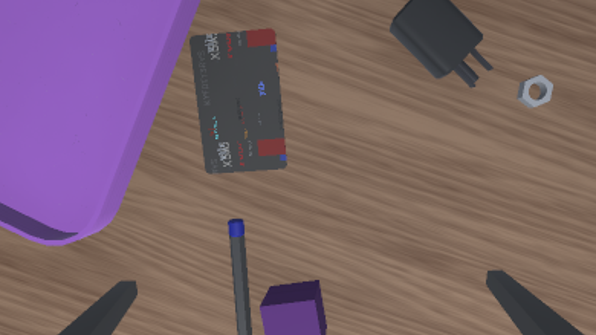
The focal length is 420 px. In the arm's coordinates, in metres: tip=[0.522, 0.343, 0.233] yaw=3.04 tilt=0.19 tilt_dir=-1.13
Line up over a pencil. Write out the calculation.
Pencil: at (240, 288)
Where the gripper would land: (333, 200)
Gap right in the image ≈ -0.063 m
Gap up in the image ≈ -0.057 m
Image right, in the arm's axes = (cos(yaw), sin(yaw)) = (cos(3.04), sin(3.04)) = (-0.995, 0.101)
Image up, in the arm's axes = (-sin(yaw), cos(yaw)) = (-0.101, -0.995)
Move = gap right × image right + gap up × image up = -0.063 × (-0.995, 0.101) + (-0.057) × (-0.101, -0.995) = (0.068, 0.050) m
Target = tip + move = (0.522, 0.343) + (0.068, 0.050) = (0.590, 0.393) m
Distance to move = √(0.068² + 0.050²) = 0.084 m
Already lined up (within 0.02 m)? 0.084 ≥ 0.02, so no
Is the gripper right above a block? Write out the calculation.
Block: at (294, 318)
Where the gripper would land: (333, 200)
Gap right in the image ≈ -0.023 m
Gap up in the image ≈ -0.066 m
Image right, in the arm's axes = (cos(yaw), sin(yaw)) = (cos(3.04), sin(3.04)) = (-0.995, 0.101)
Image up, in the arm's axes = (-sin(yaw), cos(yaw)) = (-0.101, -0.995)
Move = gap right × image right + gap up × image up = -0.023 × (-0.995, 0.101) + (-0.066) × (-0.101, -0.995) = (0.030, 0.063) m
Target = tip + move = (0.522, 0.343) + (0.030, 0.063) = (0.552, 0.406) m
Distance to move = √(0.030² + 0.063²) = 0.070 m
Lined up (within 0.02 m)? 0.070 ≥ 0.02, so no
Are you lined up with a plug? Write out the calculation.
Plug: at (439, 34)
Where the gripper would land: (333, 200)
Gap right in the image ≈ 0.059 m
Gap up in the image ≈ 0.094 m
Image right, in the arm's axes = (cos(yaw), sin(yaw)) = (cos(3.04), sin(3.04)) = (-0.995, 0.101)
Image up, in the arm's axes = (-sin(yaw), cos(yaw)) = (-0.101, -0.995)
Move = gap right × image right + gap up × image up = 0.059 × (-0.995, 0.101) + 0.094 × (-0.101, -0.995) = (-0.068, -0.088) m
Target = tip + move = (0.522, 0.343) + (-0.068, -0.088) = (0.454, 0.255) m
Distance to move = √((-0.068)² + (-0.088)²) = 0.111 m
Lined up (within 0.02 m)? 0.111 ≥ 0.02, so no
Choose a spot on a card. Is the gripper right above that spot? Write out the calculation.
Card: at (239, 101)
Where the gripper would land: (333, 200)
Gap right in the image ≈ -0.059 m
Gap up in the image ≈ 0.064 m
Image right, in the arm's axes = (cos(yaw), sin(yaw)) = (cos(3.04), sin(3.04)) = (-0.995, 0.101)
Image up, in the arm's axes = (-sin(yaw), cos(yaw)) = (-0.101, -0.995)
Move = gap right × image right + gap up × image up = -0.059 × (-0.995, 0.101) + 0.064 × (-0.101, -0.995) = (0.052, -0.070) m
Target = tip + move = (0.522, 0.343) + (0.052, -0.070) = (0.574, 0.273) m
Distance to move = √(0.052² + (-0.070)²) = 0.087 m
Lined up (within 0.02 m)? 0.087 ≥ 0.02, so no
